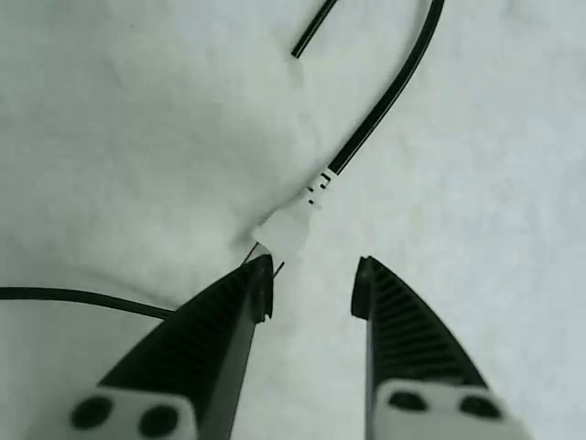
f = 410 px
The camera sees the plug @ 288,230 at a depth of 0.17 m.
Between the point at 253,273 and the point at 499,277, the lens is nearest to the point at 253,273.
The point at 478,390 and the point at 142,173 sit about 0.14 m from each other.
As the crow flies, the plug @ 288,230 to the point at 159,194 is 0.05 m.
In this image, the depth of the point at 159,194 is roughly 0.17 m.
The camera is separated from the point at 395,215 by 0.16 m.
